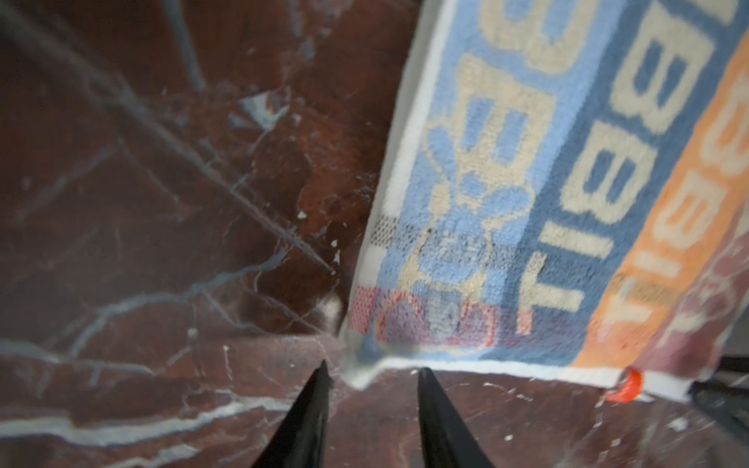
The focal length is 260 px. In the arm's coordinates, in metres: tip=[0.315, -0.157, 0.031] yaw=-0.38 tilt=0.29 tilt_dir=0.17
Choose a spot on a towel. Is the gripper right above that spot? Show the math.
Towel: pixel (555, 254)
Going straight down, the gripper lands at: (357, 338)
Error right in the picture ≈ 0.082 m
Error up in the picture ≈ 0.036 m
Picture right, in the arm's axes = (cos(yaw), sin(yaw)) = (cos(-0.38), sin(-0.38)) = (0.929, -0.371)
Picture up, in the arm's axes = (-sin(yaw), cos(yaw)) = (0.371, 0.929)
Move = error right × picture right + error up × picture up = 0.082 × (0.929, -0.371) + 0.036 × (0.371, 0.929) = (0.090, 0.003) m
Goal = tip + move = (0.315, -0.157) + (0.090, 0.003) = (0.405, -0.154) m
Length of the move = √(0.090² + 0.003²) = 0.090 m
Lined up (within 0.02 m)? 0.090 ≥ 0.02, so no
